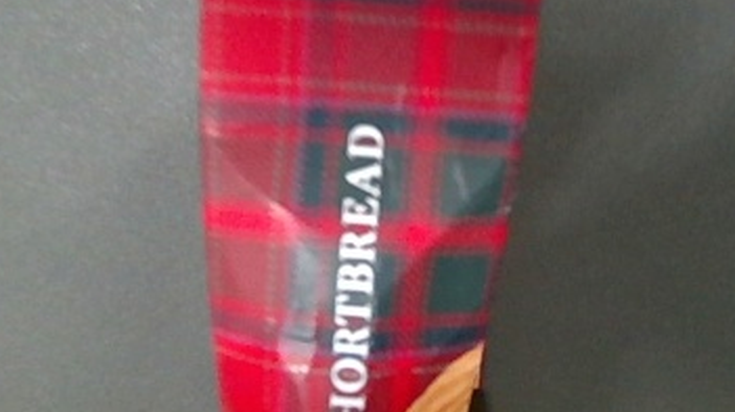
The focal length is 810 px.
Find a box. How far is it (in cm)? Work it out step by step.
Location: (365, 193)
Endpoints: (208, 288), (488, 288)
Span in pixels = 488 − 208 = 280 px
Actual span ≈ 3.8 cm
Distance from the camera = focal length × actual span / span in pixels = 810 × 3.8 / 280 = 11.0 cm
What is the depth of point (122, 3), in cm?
19.3
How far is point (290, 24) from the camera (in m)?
0.099
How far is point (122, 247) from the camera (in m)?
0.205
